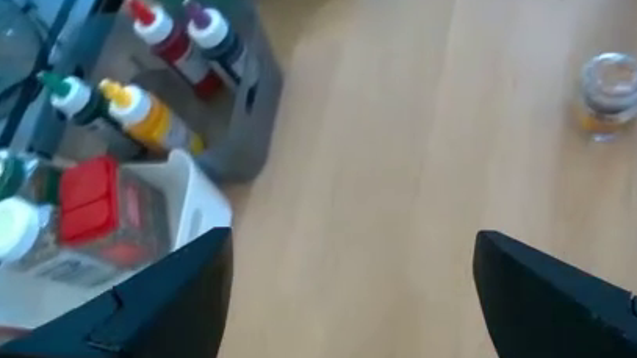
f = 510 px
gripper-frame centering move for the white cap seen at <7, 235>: 21.2 cm left and 10.6 cm down
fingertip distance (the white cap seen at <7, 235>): 31.3 cm
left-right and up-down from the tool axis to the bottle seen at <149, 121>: 13.3 cm left and 4.9 cm down
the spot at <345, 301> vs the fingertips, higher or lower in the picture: lower
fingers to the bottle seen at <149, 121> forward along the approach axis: 28.8 cm
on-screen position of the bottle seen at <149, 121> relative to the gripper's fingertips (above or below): above
